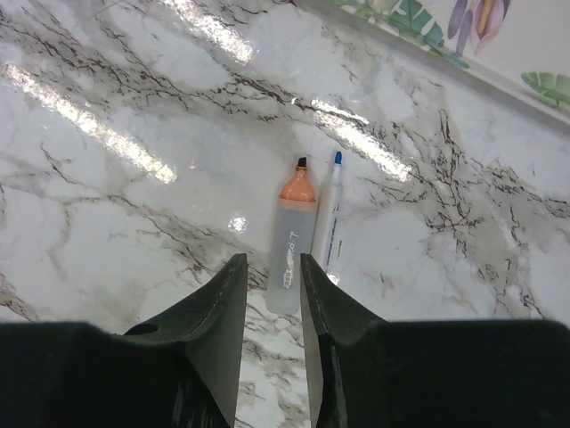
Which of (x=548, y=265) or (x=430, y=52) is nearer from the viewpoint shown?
(x=430, y=52)

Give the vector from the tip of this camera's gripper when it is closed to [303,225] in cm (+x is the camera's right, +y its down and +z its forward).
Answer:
(1.6, -1.4, 7.0)

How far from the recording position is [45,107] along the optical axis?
8.12 inches

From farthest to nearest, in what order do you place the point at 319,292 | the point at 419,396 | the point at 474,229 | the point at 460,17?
the point at 474,229 > the point at 460,17 > the point at 319,292 > the point at 419,396

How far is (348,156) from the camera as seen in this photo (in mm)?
216

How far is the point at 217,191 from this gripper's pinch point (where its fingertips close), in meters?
0.089

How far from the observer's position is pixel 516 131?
0.213 m

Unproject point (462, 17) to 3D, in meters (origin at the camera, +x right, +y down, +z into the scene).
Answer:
(0.097, -0.109, 0.191)

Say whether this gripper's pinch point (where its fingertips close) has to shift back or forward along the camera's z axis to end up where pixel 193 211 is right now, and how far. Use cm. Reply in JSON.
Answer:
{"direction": "forward", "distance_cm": 7.6}

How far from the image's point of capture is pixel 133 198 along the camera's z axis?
0.222m

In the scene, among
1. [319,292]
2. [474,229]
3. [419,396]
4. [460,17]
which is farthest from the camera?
[474,229]

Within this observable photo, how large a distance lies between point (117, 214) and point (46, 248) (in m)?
0.055

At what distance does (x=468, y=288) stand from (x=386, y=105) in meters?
0.138

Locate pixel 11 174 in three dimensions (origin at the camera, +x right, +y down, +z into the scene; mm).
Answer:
(-173, -26, 217)

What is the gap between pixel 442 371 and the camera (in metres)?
0.031

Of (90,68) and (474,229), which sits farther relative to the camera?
(474,229)

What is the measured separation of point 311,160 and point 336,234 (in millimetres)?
52

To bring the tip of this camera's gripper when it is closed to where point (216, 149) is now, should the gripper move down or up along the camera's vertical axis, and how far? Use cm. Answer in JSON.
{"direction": "up", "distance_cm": 6.0}

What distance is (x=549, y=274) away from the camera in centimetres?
24.0

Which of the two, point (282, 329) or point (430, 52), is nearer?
point (430, 52)

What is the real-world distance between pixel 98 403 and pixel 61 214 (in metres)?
0.224

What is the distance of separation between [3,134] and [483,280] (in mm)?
324

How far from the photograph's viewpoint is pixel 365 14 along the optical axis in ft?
0.622

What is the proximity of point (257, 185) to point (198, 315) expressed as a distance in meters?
0.143

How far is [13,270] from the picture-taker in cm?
23.4

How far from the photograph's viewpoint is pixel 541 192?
22.4 cm

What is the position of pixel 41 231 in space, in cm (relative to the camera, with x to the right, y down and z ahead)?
(-16.2, 1.0, 22.7)
